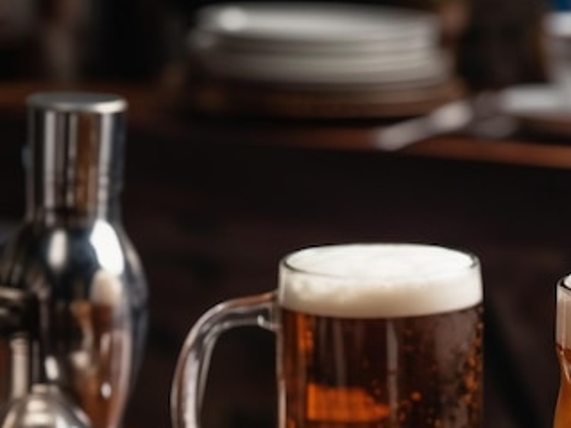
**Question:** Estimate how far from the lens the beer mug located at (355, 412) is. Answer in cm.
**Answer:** 129.7 centimeters

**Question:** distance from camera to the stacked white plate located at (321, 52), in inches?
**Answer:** 98.6 inches

